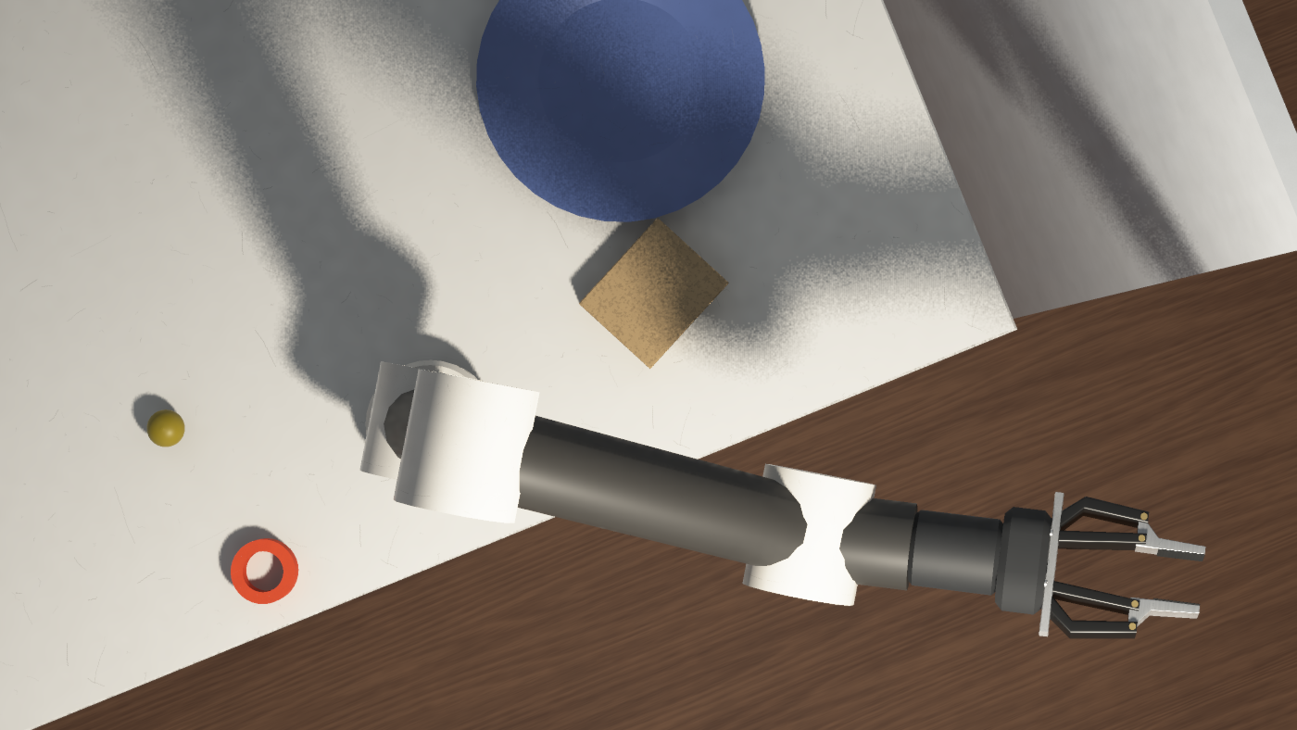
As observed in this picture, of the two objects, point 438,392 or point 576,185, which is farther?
point 576,185

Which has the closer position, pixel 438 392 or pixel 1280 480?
pixel 438 392

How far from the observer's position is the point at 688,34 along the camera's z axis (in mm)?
2008

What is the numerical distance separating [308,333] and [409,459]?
0.473 metres

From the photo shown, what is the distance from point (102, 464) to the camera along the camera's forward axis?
6.579ft

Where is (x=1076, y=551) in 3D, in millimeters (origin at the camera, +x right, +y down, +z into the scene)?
(496, 217, 2943)

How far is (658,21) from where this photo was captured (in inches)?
79.06

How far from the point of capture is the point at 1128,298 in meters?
2.948

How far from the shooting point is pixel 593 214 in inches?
78.41

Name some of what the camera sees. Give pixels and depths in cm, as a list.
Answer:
- plate [620,99]: 200.7 cm
- ball [165,428]: 197.7 cm

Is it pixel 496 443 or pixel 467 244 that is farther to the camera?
pixel 467 244

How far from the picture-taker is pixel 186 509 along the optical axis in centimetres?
200.5

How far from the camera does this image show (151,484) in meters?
2.005

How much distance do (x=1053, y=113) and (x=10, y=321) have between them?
89.7 cm

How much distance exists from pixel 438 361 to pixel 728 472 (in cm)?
38.3

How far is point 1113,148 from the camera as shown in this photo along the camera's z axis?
2026 mm

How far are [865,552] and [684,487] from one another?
0.462 feet

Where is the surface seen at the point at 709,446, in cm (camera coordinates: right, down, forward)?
(4.8, 6.5, 200.7)
